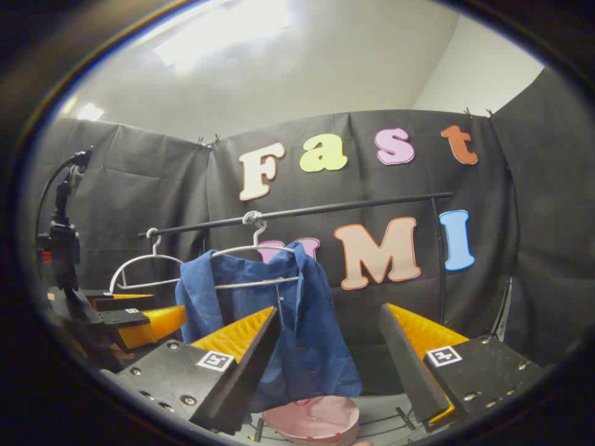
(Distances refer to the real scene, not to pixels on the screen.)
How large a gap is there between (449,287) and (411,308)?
0.201 metres

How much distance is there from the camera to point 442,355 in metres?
0.050

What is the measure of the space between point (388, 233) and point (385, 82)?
1178 millimetres

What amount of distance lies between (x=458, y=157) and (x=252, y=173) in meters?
1.085

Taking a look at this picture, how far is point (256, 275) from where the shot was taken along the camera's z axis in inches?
17.39

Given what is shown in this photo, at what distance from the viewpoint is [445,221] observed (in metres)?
0.673

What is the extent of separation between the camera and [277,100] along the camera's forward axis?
1.082 meters

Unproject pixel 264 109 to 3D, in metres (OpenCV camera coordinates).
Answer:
(-0.249, -0.839, 1.090)

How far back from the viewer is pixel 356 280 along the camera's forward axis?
30.29 inches

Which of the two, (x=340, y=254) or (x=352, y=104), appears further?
(x=352, y=104)

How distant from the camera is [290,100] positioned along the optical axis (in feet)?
3.579

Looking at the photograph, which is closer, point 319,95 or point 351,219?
point 351,219

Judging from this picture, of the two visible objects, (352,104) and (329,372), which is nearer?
(329,372)

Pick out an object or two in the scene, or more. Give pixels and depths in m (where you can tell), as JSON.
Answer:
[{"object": "stand", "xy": [59, 241]}, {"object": "hamper", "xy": [312, 419]}, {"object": "jacket", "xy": [300, 322], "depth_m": 0.458}]

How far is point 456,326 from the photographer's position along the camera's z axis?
56.8cm

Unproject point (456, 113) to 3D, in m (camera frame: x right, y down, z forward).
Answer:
(0.919, -0.790, 0.722)

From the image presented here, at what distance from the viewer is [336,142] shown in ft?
3.020

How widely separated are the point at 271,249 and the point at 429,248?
2.338ft
